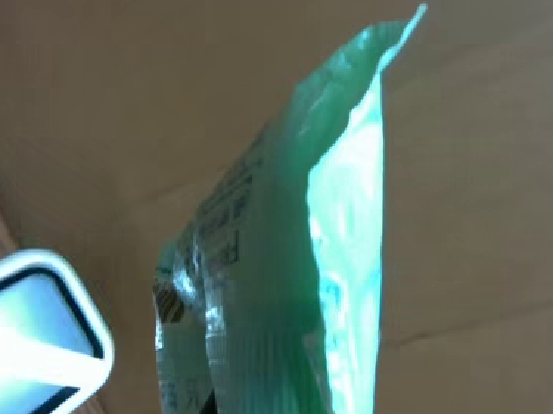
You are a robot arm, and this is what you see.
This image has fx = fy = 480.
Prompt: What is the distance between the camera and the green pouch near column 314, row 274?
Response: Its depth is about 2.4 inches.

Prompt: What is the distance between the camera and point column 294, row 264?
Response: Its depth is about 2.5 inches.

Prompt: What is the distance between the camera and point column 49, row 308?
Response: Its depth is about 9.9 inches.

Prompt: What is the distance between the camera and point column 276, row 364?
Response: Its depth is about 2.4 inches.

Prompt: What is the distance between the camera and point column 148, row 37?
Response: Its depth is about 11.7 inches.

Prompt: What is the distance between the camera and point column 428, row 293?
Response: Its depth is about 10.7 inches.

